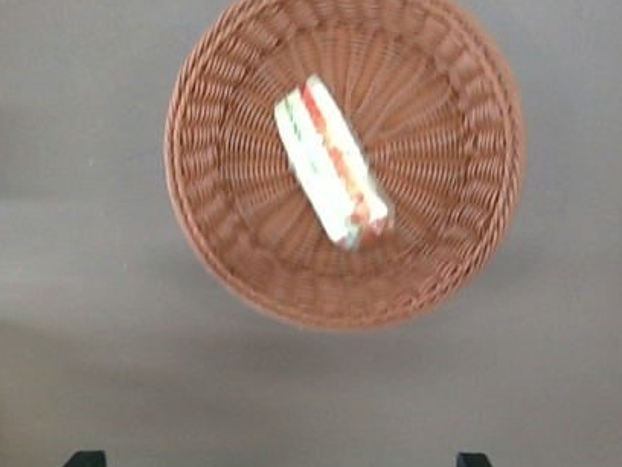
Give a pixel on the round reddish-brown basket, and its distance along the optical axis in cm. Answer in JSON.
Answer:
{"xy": [206, 219], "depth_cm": 51.9}

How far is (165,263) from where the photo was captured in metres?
0.567

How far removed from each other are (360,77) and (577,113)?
0.193 m

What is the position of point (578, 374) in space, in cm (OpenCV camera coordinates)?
(26.2, 13.8, 56.2)

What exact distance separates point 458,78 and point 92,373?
1.465ft

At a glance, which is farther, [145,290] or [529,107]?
[145,290]

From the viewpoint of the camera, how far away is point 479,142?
0.504 meters

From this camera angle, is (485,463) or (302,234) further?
(302,234)

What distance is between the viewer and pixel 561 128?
52.2cm

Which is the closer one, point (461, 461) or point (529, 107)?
point (461, 461)

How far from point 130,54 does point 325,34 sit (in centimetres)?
17.3

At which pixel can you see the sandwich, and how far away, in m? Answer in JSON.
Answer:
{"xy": [330, 165], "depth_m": 0.446}

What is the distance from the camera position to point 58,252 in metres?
0.572

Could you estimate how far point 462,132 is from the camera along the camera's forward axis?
515mm

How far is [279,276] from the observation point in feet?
1.757

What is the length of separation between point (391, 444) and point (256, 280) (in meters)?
0.226

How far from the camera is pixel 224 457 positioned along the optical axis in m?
0.601

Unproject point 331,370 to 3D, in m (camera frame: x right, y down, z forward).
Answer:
(0.020, 0.135, 0.577)

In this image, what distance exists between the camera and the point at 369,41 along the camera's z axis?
0.510m
